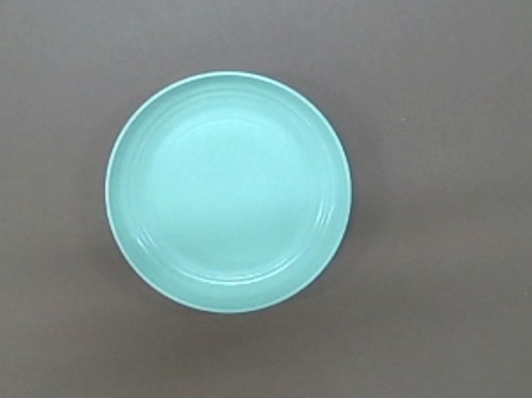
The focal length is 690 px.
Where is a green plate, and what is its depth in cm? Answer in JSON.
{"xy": [227, 174], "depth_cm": 57.2}
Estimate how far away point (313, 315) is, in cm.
59.6
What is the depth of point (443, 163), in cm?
57.3
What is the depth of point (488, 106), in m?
0.56
